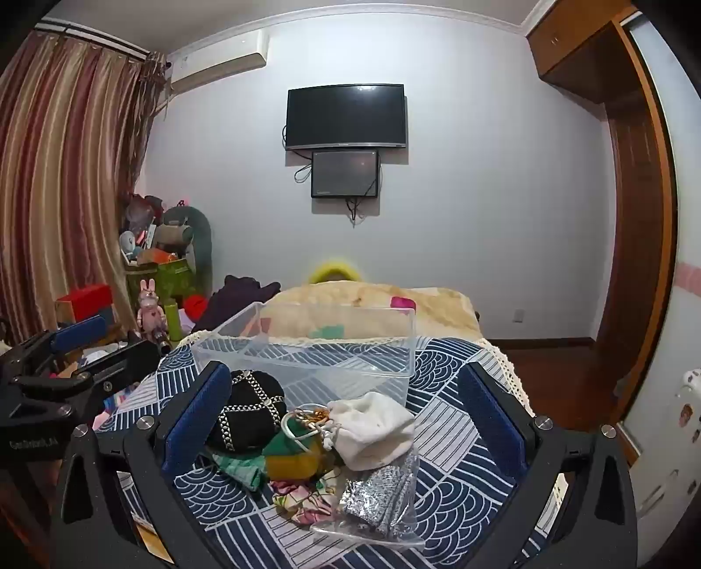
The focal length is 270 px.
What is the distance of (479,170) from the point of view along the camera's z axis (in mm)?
1425

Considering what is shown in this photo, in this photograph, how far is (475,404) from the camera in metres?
0.090

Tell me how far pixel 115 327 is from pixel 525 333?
99.07 inches

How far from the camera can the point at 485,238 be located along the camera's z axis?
1537 mm

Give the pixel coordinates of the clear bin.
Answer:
(307, 355)

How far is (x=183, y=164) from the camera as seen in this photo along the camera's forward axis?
5.425 feet

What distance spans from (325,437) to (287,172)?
170.9 centimetres

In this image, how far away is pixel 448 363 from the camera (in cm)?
33.1

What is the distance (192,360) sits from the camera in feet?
1.313

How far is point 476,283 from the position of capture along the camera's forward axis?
1.622 meters

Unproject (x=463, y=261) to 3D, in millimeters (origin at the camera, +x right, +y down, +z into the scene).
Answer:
(773, -190, 1598)

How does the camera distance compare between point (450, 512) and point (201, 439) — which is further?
point (450, 512)

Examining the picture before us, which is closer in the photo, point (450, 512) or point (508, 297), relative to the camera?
point (450, 512)

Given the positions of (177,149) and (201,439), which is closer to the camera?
(201,439)

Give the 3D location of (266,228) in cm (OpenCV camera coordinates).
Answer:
(-50.0, -41.4, 171.3)

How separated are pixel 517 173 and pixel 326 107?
1.295 meters

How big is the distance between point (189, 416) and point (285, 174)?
1.750 m

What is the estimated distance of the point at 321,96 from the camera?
1368mm
